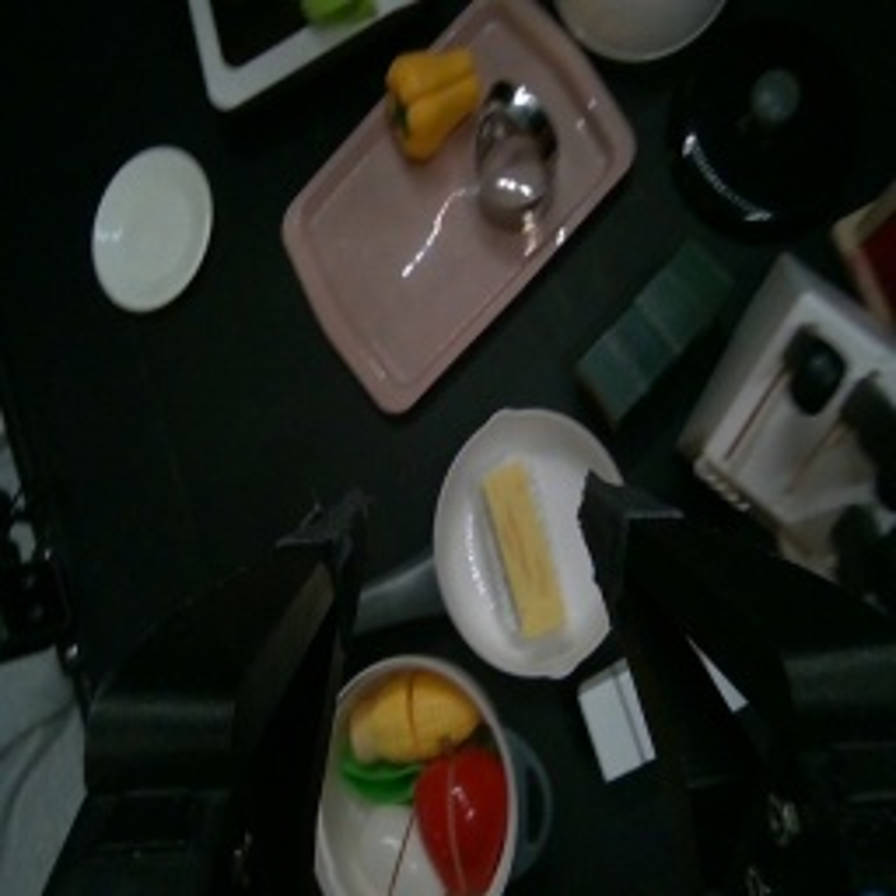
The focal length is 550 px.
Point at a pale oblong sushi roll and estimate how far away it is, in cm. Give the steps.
Location: (530, 561)
Edges: (502, 556), (546, 545)
Span in pixels = sqrt((546 - 502)^2 + (556 - 545)^2) = 45 px
Actual span: about 2.6 cm
Depth = focal length * actual span / span in pixels = 550 * 2.6 / 45 = 31.8 cm
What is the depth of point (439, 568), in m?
0.325
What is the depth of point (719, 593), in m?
0.086
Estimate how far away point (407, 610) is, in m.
0.342
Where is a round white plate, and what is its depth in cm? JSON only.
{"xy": [152, 229], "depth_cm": 44.2}
